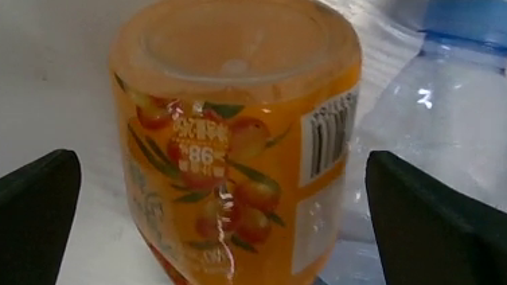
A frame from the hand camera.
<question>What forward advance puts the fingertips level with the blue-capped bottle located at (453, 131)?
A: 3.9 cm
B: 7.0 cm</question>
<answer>A</answer>
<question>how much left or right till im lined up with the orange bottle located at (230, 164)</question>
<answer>right 0.3 cm</answer>
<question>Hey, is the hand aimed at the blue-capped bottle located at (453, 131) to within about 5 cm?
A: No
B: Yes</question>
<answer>A</answer>
